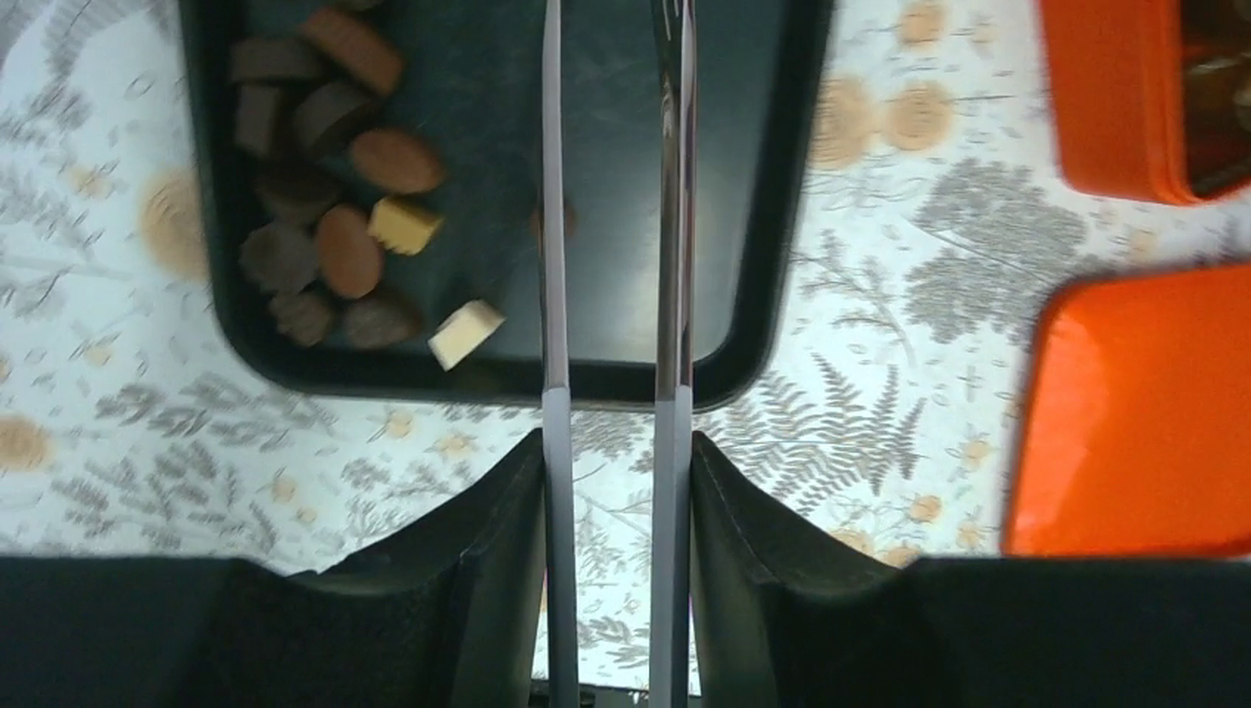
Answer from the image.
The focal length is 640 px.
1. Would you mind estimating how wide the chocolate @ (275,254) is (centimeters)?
3.0
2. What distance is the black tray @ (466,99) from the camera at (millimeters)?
263
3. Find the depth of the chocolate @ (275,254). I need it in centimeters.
25.8
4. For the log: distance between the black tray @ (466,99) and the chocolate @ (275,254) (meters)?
0.101
